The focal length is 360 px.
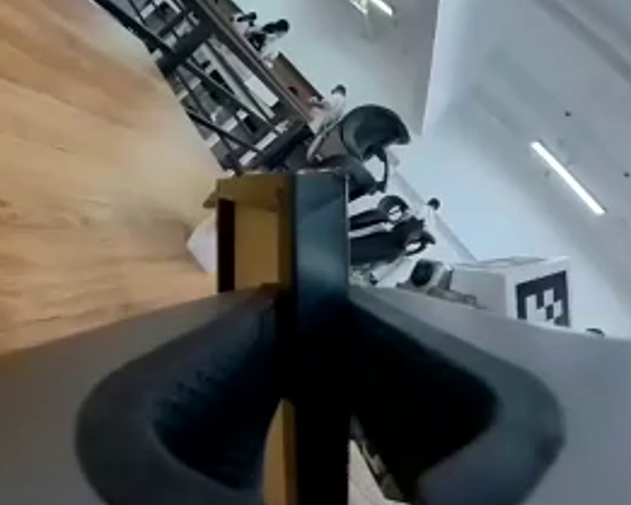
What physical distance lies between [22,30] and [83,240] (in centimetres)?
33.0

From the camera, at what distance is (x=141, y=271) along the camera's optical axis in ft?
1.158

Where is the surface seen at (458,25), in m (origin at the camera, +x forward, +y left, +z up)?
(2.492, -1.233, 1.789)

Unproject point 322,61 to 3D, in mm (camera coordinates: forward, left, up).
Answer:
(4956, -128, 2835)

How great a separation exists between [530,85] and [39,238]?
502.2 cm

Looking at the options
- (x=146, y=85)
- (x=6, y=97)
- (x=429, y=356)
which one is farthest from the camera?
(x=146, y=85)

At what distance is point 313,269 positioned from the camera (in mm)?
104

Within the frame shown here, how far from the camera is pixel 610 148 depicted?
11.624 ft

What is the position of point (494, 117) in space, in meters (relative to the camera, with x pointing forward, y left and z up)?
(5.012, -2.783, 1.900)

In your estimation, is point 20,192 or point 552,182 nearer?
point 20,192

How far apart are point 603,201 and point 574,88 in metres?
1.800

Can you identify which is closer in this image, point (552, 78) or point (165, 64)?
point (165, 64)

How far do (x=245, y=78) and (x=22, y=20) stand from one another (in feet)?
8.815

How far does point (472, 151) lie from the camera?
5.123m

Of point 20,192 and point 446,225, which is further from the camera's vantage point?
point 446,225

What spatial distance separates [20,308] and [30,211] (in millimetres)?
91

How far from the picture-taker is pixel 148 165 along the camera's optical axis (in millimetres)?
490

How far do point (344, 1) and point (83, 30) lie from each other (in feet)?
17.994

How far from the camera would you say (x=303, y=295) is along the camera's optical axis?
0.343 feet

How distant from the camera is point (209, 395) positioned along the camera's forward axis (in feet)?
0.278

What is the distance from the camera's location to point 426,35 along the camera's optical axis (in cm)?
247.4

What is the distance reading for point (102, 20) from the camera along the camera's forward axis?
642 millimetres

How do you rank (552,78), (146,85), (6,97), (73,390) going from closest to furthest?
(73,390) → (6,97) → (146,85) → (552,78)
